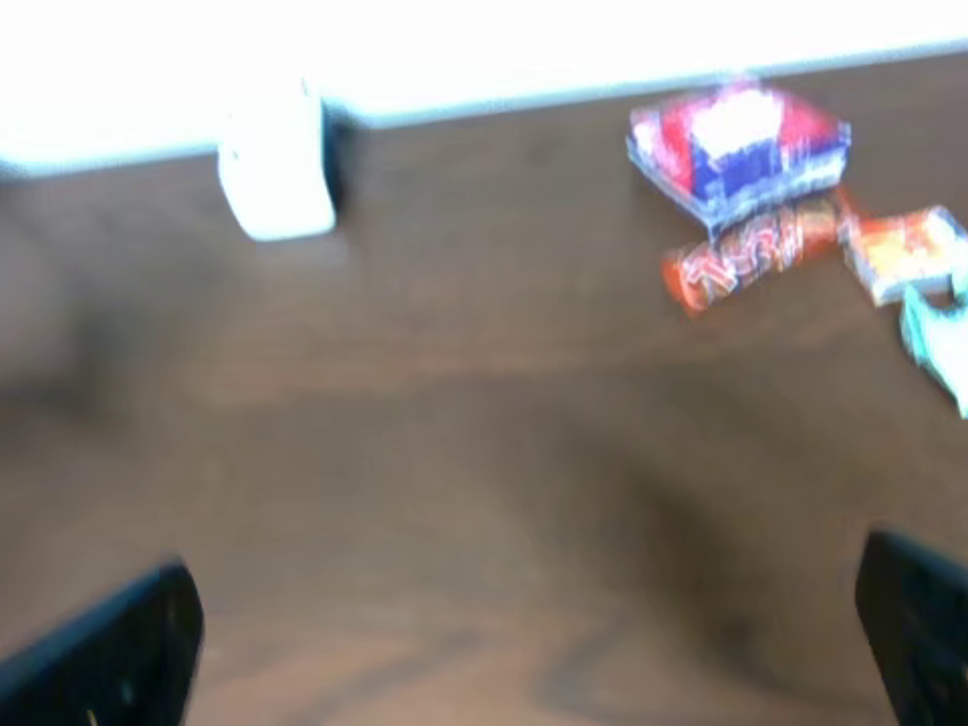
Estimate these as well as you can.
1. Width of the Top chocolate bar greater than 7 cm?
yes
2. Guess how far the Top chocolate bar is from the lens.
50.5 cm
